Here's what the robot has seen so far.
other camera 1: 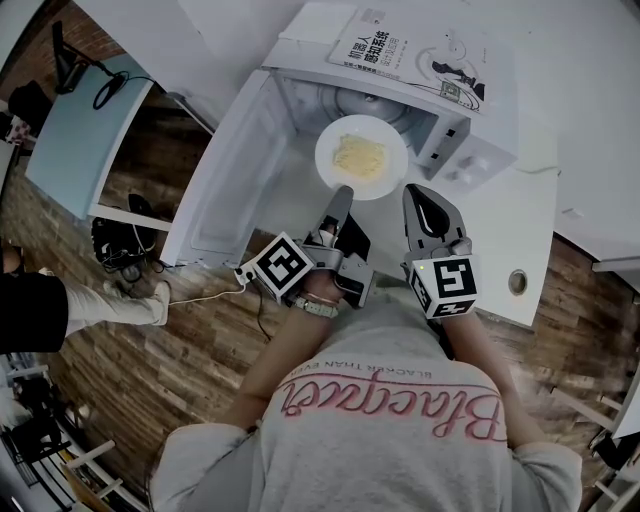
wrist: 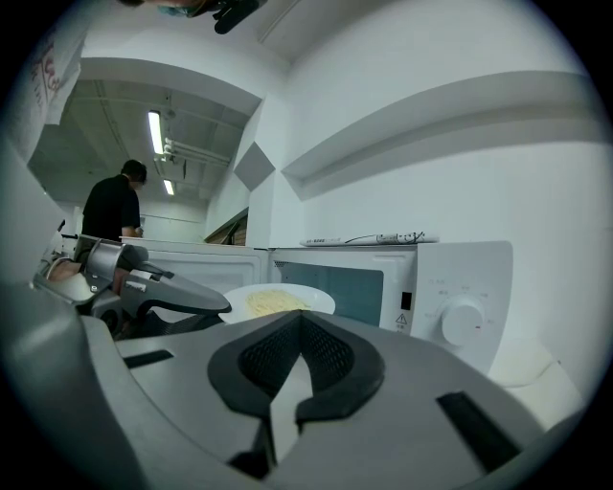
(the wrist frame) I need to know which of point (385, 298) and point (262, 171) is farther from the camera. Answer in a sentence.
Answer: Of point (385, 298) and point (262, 171), the more distant from the viewpoint is point (262, 171).
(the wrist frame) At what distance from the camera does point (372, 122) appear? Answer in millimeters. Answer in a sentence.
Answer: Point (372, 122) lies at roughly 420 millimeters from the camera.
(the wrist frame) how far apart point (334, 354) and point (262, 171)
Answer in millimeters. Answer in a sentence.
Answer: The segment joining point (334, 354) and point (262, 171) has a length of 978 millimeters.
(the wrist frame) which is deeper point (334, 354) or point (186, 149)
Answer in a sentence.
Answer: Out of point (334, 354) and point (186, 149), the one further from the camera is point (186, 149).
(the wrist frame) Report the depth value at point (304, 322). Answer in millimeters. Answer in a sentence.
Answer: Point (304, 322) appears at a camera distance of 97 millimeters.
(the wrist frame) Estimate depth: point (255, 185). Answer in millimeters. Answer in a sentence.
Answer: From the lens, point (255, 185) is about 997 millimeters away.
